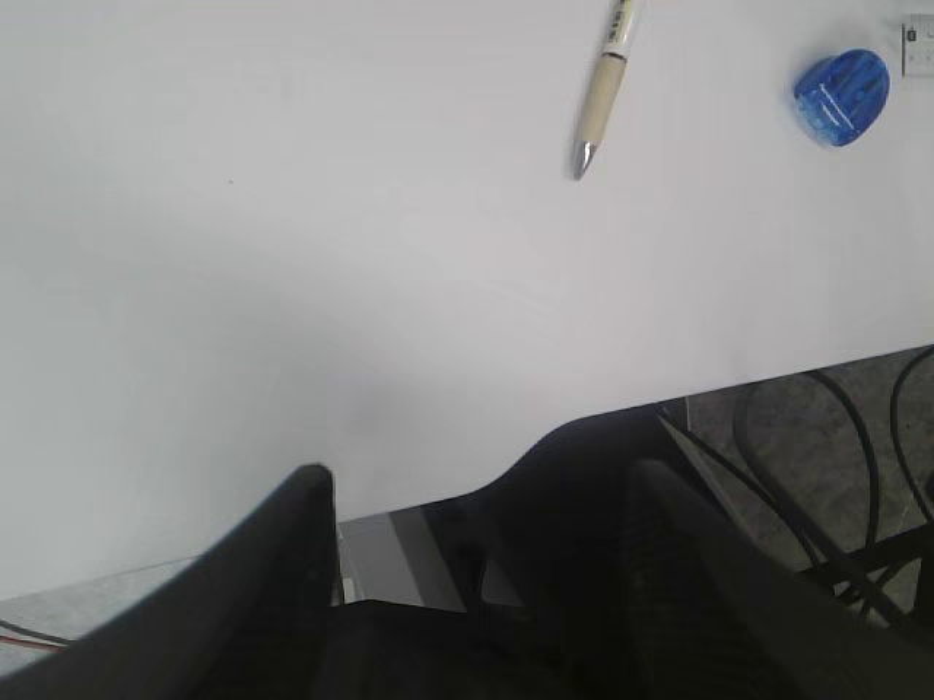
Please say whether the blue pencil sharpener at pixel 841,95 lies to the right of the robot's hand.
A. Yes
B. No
A
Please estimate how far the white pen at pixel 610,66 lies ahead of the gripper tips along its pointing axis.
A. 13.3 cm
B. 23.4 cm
B
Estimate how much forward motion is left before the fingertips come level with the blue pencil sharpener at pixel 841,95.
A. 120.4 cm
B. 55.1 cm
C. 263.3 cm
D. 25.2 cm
D
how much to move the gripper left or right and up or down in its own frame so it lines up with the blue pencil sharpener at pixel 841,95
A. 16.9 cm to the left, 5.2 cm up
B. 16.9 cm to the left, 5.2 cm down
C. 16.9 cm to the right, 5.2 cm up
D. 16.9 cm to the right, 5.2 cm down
C
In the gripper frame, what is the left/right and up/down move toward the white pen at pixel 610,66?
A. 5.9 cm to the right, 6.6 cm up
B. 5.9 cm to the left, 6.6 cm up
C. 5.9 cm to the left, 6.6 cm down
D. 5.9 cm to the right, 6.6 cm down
A
